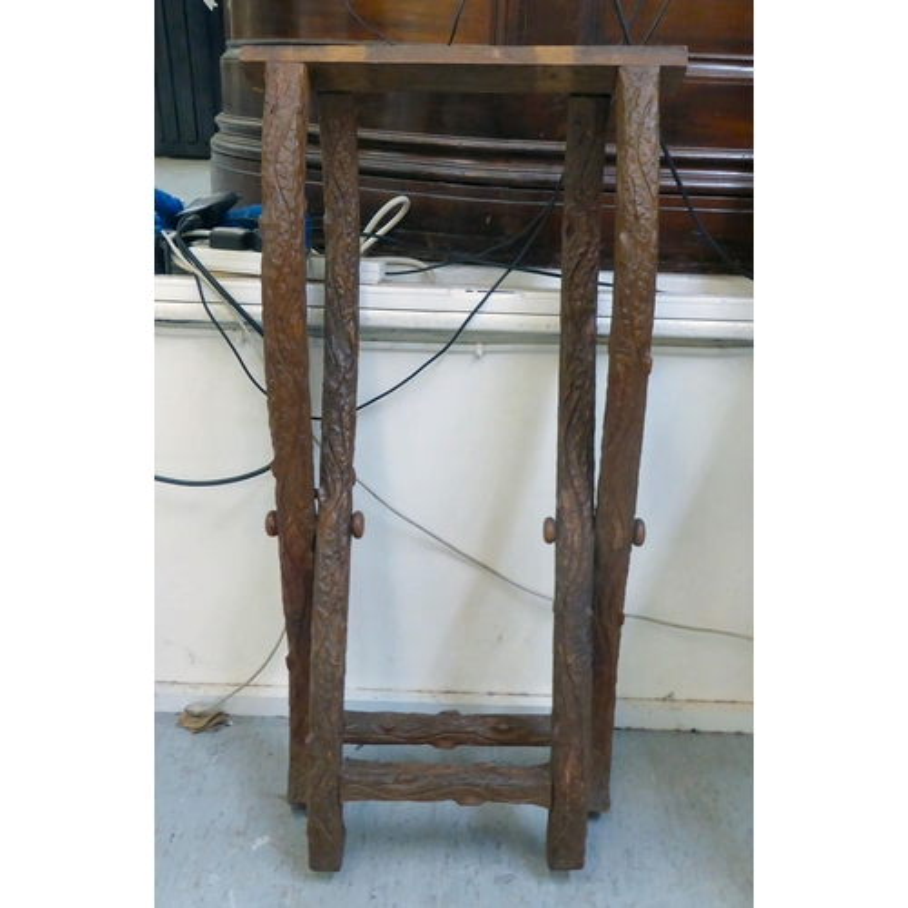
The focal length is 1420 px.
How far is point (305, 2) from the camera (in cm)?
157.2
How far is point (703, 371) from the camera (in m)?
1.496
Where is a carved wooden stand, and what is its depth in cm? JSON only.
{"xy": [576, 422], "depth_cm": 138.6}
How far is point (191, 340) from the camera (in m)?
1.499
